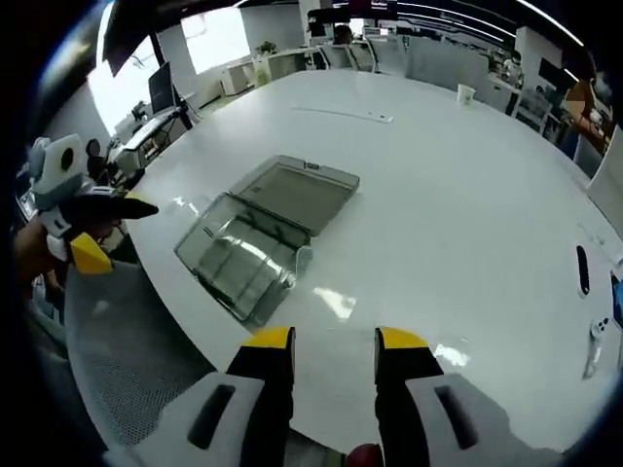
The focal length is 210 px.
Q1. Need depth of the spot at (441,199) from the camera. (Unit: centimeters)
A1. 28.4 centimeters

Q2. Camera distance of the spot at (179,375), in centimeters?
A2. 16.9 centimeters

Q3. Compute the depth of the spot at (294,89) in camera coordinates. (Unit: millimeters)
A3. 688 millimeters

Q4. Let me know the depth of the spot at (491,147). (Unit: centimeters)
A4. 37.2 centimeters

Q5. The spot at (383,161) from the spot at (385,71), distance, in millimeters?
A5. 1687 millimeters

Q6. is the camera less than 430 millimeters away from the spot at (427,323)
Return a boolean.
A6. True

